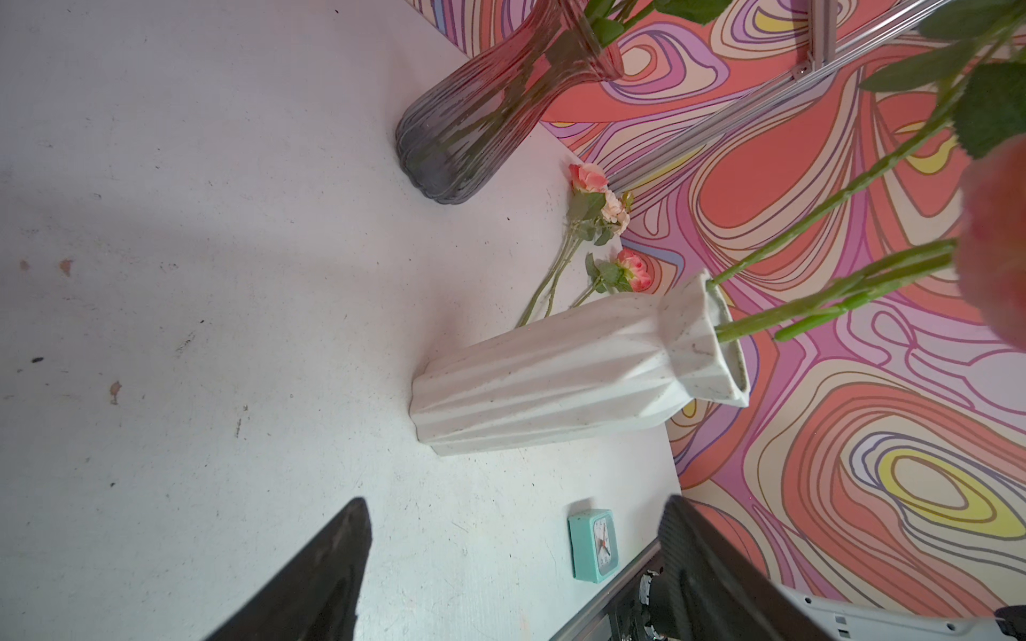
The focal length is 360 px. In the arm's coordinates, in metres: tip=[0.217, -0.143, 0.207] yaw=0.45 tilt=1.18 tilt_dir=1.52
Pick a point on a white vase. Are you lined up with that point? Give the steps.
White vase: pixel (604, 368)
Spot straight below the gripper: (251, 519)
Error right in the image ~ 0.095 m
Error up in the image ~ 0.068 m
Image right, in the arm's axes = (cos(yaw), sin(yaw)) = (cos(0.45), sin(0.45)) = (0.900, 0.435)
Image up, in the arm's axes = (-sin(yaw), cos(yaw)) = (-0.435, 0.900)
Move = error right * image right + error up * image up = 0.095 * (0.900, 0.435) + 0.068 * (-0.435, 0.900) = (0.056, 0.103) m
Target = tip + move = (0.217, -0.143) + (0.056, 0.103) = (0.273, -0.040) m
Distance to move = sqrt(0.056**2 + 0.103**2) = 0.117 m
Lined up (within 0.02 m)? 0.117 >= 0.02, so no
